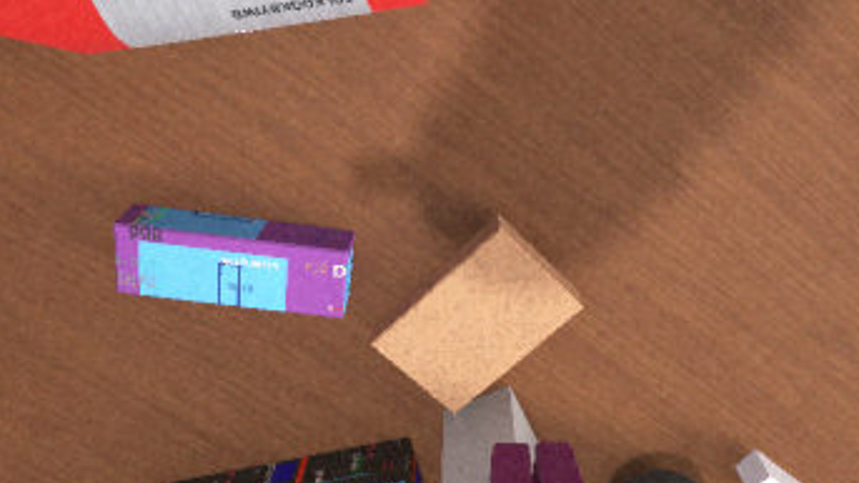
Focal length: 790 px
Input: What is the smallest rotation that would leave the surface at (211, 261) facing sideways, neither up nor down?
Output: 90 deg
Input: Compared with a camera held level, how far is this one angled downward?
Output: 67 deg
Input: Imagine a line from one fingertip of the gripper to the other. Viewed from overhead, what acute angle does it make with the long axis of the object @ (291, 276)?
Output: 8 deg
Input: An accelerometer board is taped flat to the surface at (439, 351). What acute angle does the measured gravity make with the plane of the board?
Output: 90 deg
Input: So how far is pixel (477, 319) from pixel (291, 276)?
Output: 2.6 inches
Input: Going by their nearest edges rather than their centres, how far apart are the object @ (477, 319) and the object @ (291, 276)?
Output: 0.6 inches
